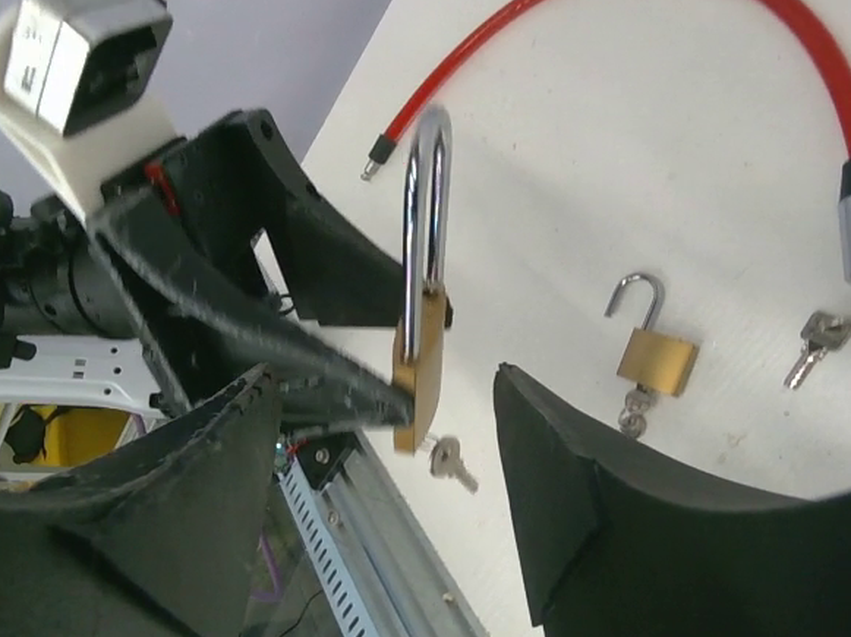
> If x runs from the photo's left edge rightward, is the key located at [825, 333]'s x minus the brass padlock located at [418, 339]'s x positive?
yes
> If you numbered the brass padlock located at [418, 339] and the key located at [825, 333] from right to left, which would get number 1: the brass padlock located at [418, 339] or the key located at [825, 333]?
the key
